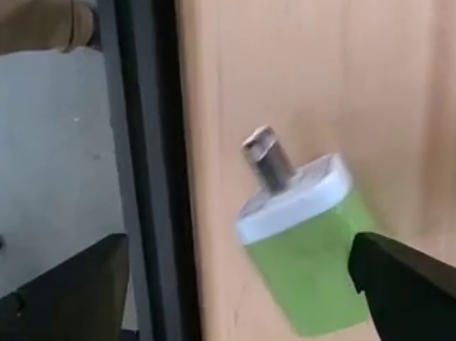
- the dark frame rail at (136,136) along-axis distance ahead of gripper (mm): 58
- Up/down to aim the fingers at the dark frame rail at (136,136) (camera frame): up
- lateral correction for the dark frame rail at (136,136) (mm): 35 to the left
